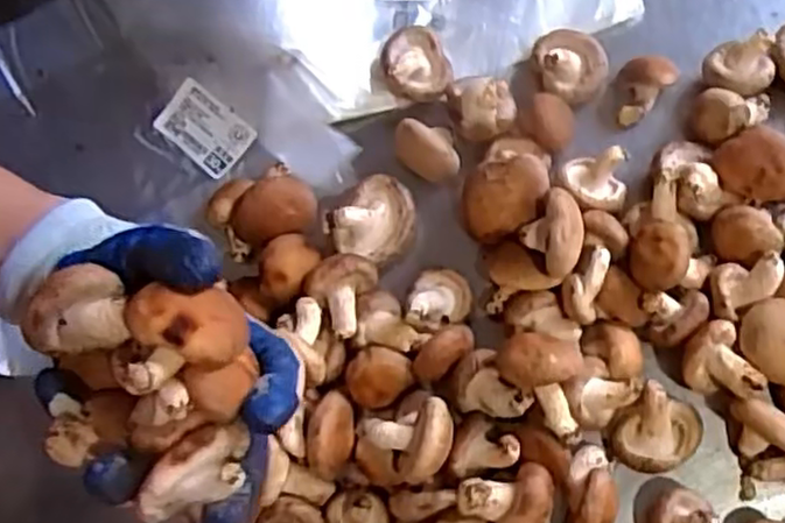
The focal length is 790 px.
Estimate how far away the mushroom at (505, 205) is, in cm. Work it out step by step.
Edges: (496, 160), (496, 243)
True size ≈ 5.0 cm
Size in the image = 243 - 160 = 83 px
Distance from the camera = focal length * true size / size in the image = 790 * 5.0 / 83 = 47.6 cm
